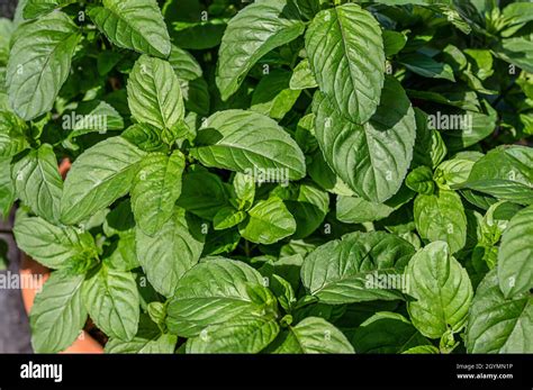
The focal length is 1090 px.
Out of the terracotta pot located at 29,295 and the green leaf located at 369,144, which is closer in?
Between the terracotta pot located at 29,295 and the green leaf located at 369,144, the lens is nearest to the green leaf.
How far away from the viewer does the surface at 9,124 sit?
The estimated depth of the surface at 9,124 from the camera is 52.1cm.
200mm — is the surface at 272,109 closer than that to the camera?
No.
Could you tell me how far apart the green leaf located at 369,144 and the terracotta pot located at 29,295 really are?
The vector from the green leaf located at 369,144 to the terracotta pot located at 29,295 has a length of 21.1cm.
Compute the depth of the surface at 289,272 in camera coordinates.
The surface at 289,272 has a depth from the camera of 50.6cm.
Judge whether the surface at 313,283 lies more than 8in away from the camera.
Yes.
